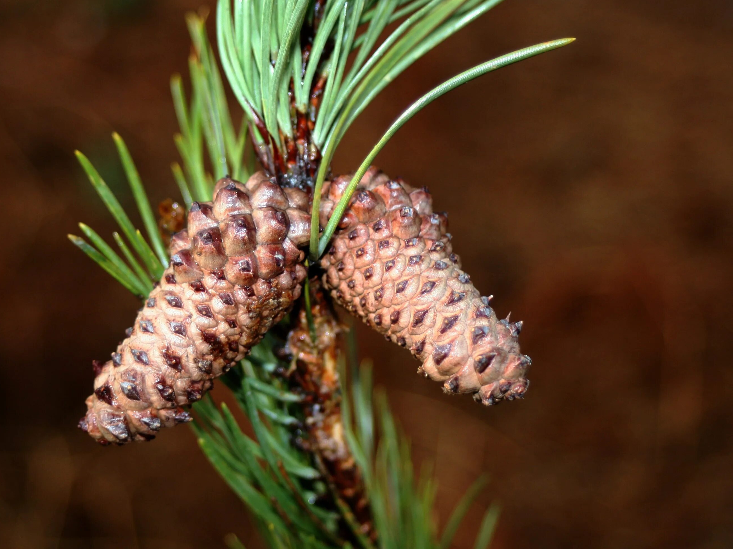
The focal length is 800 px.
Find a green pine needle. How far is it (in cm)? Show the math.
Pixel: (403, 121)
Opposite edges: (310, 242), (572, 38)
Span in the image = sqrt((572 - 310)^2 + (242 - 38)^2) = 332 px
Real span ≈ 4.8 cm
Distance from the camera = focal length * real span / span in the image = 800 * 4.8 / 332 = 11.6 cm
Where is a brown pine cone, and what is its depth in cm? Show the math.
Pixel: (203, 308)
Opposite edges: (105, 442), (291, 190)
Span in the image = sqrt((291 - 105)^2 + (442 - 190)^2) = 313 px
Real span ≈ 4.8 cm
Distance from the camera = focal length * real span / span in the image = 800 * 4.8 / 313 = 12.3 cm
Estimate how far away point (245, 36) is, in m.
0.136
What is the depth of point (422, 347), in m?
0.123
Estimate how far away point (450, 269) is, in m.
0.125
